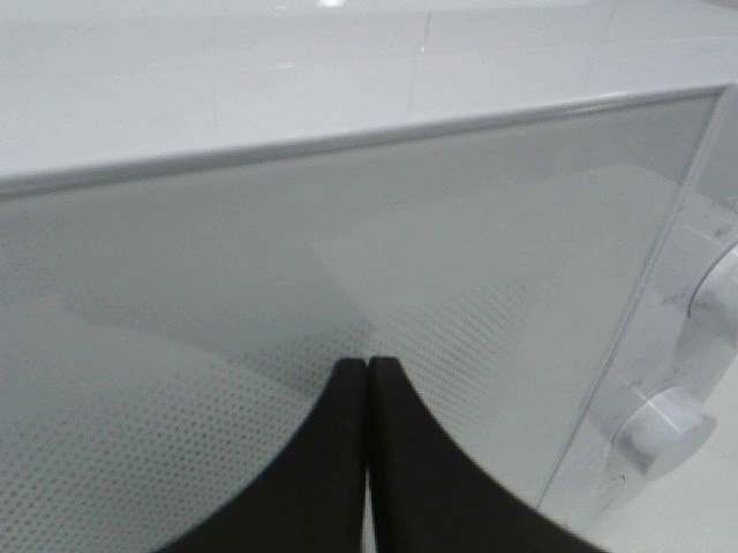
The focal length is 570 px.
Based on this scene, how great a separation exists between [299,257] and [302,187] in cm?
1.4

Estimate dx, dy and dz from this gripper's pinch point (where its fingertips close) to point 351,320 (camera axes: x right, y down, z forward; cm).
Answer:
(-0.3, -1.7, 0.0)

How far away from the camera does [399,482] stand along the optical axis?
7.3 cm

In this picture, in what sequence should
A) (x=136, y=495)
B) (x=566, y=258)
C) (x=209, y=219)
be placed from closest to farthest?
(x=209, y=219) < (x=136, y=495) < (x=566, y=258)

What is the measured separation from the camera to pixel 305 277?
0.11m

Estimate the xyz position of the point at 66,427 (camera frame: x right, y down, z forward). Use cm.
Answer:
(-5.3, 3.1, 10.1)

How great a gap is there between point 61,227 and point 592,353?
157mm

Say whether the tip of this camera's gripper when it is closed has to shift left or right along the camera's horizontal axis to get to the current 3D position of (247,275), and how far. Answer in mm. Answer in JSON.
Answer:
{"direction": "left", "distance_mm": 21}

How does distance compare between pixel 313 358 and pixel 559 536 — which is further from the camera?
pixel 313 358

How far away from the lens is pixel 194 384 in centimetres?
10.9

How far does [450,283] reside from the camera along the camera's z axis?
0.13m

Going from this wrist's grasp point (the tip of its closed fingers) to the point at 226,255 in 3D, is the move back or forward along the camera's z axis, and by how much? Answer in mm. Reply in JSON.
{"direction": "back", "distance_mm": 22}

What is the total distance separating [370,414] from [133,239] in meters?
0.05

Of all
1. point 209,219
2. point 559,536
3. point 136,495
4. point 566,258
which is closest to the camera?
point 559,536

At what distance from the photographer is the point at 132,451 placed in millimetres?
110

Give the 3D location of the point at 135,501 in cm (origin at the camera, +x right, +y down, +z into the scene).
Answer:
(-4.7, 5.1, 11.7)

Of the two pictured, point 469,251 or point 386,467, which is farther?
point 469,251

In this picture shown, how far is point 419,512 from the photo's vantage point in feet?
0.22

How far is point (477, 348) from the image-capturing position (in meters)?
0.15

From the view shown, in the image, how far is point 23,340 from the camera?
89 mm

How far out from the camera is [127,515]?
0.388 ft

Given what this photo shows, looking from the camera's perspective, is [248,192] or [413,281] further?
[413,281]

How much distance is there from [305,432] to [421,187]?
0.168ft

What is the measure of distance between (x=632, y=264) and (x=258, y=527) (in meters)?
0.14

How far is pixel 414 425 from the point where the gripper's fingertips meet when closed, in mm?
33

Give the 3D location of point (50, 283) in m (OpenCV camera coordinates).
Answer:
(-0.048, 0.005, 0.087)
